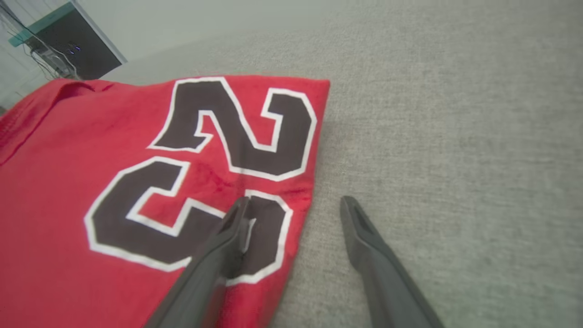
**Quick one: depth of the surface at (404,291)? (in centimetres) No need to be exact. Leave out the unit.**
6

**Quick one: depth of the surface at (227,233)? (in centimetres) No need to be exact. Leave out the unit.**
8

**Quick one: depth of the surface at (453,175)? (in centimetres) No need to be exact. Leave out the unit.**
9

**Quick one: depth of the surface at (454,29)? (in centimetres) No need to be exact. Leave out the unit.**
14

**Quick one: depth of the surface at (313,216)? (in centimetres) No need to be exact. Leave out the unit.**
10

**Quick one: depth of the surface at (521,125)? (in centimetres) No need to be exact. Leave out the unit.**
9

